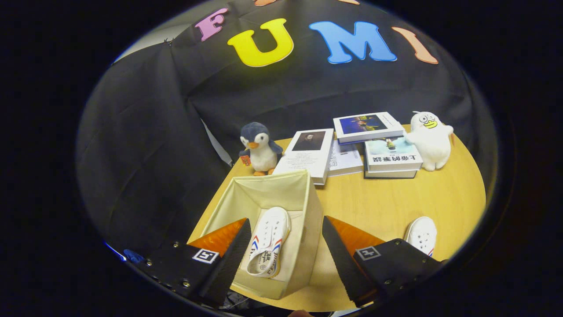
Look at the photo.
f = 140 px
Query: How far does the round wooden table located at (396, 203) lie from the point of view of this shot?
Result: Maybe 11.2 inches.
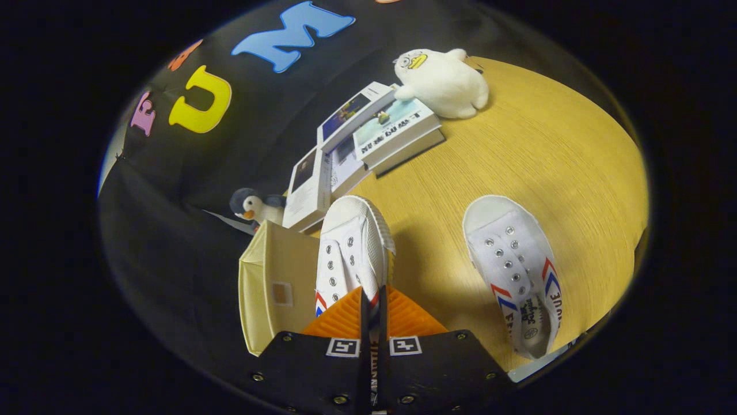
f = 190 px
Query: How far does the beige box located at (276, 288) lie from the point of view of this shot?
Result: Maybe 8.0 inches.
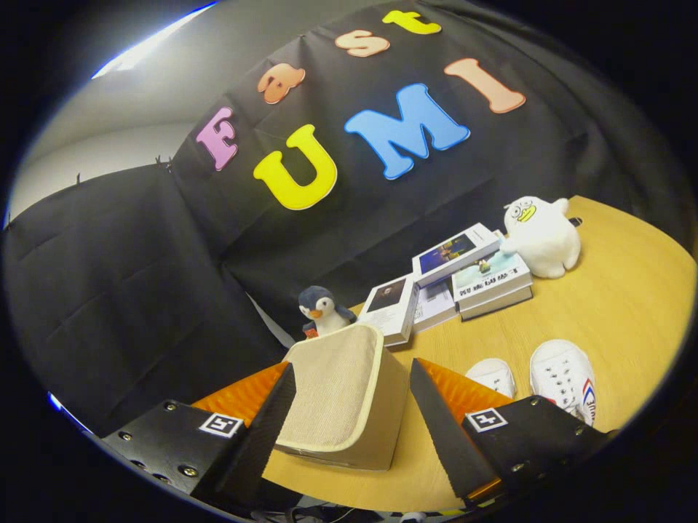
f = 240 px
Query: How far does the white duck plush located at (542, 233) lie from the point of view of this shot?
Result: Maybe 14.3 inches.
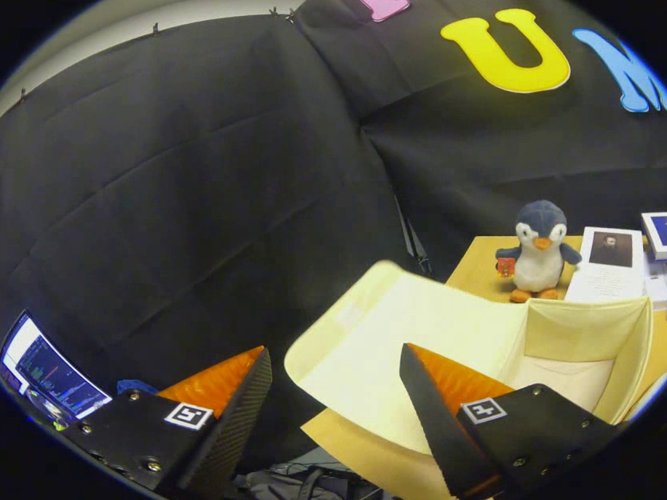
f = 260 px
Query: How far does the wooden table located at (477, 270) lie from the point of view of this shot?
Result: Maybe 25.9 inches.
